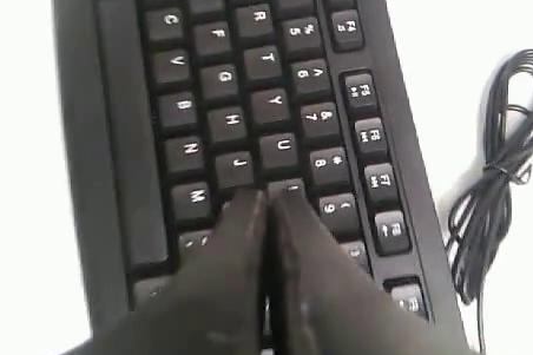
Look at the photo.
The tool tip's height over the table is 131 millimetres.
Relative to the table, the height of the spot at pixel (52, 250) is 0 millimetres.
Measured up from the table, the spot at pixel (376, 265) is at 19 millimetres.
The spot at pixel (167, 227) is 15 millimetres above the table.
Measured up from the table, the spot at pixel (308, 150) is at 18 millimetres.
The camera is 256 millimetres above the table.
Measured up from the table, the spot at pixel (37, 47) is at 0 millimetres.
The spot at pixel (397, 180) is 19 millimetres above the table.
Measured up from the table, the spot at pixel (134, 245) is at 16 millimetres.
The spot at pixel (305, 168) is 18 millimetres above the table.
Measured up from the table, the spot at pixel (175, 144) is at 18 millimetres.
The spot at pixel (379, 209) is 20 millimetres above the table.
